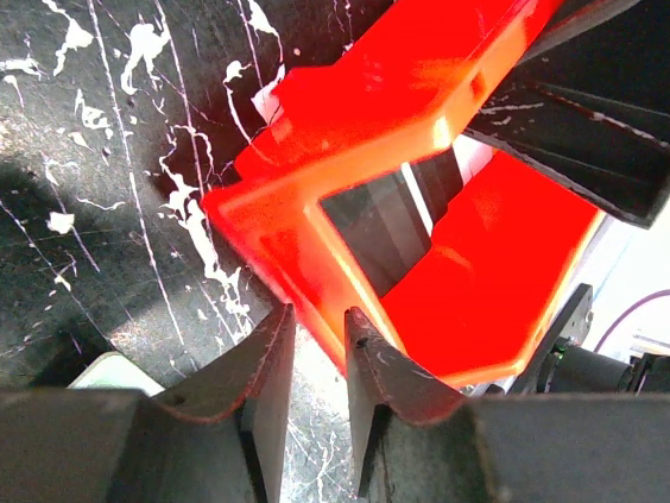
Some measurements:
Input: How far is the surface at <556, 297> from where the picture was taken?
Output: 18.8 centimeters
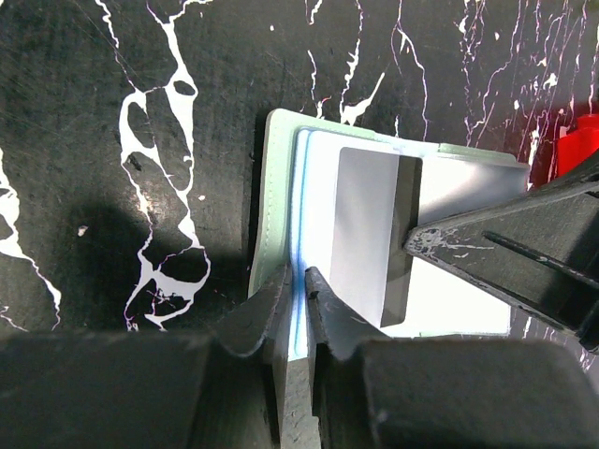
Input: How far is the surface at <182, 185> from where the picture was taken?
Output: 12.7 centimeters
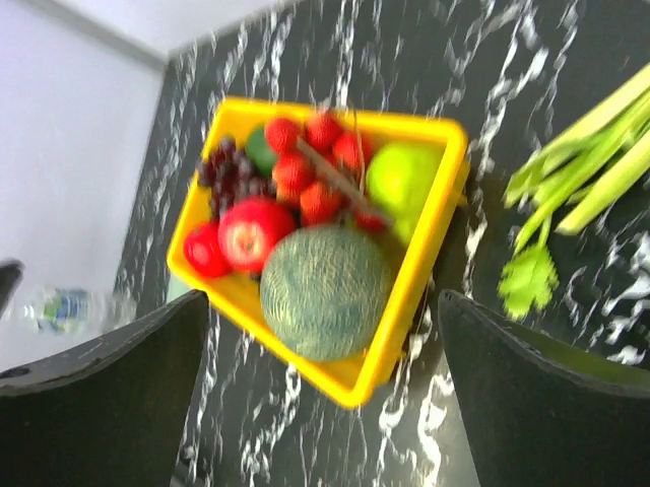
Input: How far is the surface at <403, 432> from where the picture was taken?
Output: 35.8 centimeters
